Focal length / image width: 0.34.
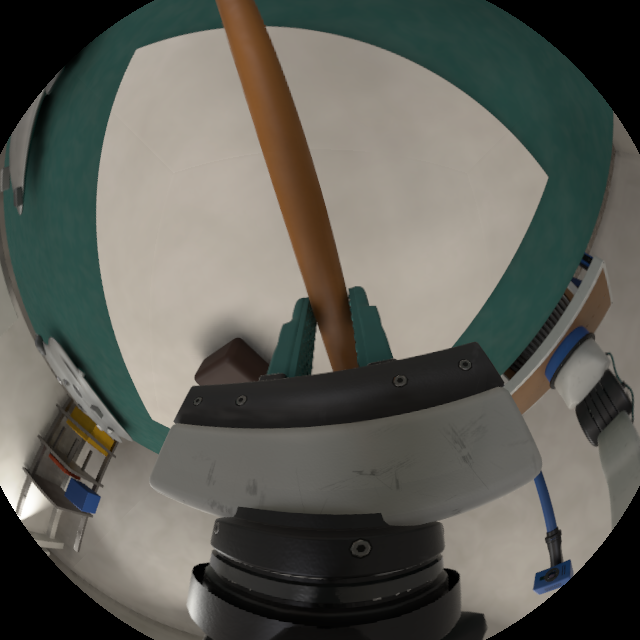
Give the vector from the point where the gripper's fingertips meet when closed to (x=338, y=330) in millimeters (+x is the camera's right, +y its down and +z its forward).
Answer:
(4, 18, -10)

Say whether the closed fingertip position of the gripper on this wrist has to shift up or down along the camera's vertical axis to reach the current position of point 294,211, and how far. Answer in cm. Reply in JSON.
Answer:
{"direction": "up", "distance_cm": 4.6}

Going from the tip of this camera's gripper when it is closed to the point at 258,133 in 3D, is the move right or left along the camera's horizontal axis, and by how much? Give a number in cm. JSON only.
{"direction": "left", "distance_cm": 4.2}

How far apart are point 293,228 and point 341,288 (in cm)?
4.6

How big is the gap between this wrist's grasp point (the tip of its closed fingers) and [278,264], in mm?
145

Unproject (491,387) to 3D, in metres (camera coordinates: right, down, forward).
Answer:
(0.046, 0.018, 0.044)

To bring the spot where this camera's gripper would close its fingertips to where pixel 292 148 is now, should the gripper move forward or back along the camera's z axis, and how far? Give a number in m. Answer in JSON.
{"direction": "back", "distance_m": 0.067}

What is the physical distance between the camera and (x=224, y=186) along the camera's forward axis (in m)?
0.21

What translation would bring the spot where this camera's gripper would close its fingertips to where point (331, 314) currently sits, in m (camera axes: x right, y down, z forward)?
(-0.001, 0.008, -0.017)

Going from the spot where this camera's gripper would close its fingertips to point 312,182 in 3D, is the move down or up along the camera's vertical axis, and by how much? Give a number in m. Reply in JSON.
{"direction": "up", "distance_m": 0.061}

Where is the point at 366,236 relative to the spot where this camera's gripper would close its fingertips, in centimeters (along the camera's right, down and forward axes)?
(4.7, -8.9, 9.1)

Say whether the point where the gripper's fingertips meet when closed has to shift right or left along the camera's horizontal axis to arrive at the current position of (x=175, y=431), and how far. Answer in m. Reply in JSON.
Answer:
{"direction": "left", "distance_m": 0.059}

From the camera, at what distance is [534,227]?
20.5cm

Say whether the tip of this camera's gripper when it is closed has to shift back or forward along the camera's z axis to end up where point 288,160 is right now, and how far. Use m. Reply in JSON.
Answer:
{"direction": "back", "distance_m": 0.064}

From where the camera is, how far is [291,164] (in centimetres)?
8.9

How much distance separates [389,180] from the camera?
0.20m

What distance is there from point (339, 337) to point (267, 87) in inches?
6.31

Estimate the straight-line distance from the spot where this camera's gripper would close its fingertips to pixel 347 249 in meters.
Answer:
0.13

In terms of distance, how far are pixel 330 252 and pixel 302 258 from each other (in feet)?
0.05

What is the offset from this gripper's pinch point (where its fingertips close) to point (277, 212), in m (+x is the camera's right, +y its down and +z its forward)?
(-0.059, -0.116, 0.079)
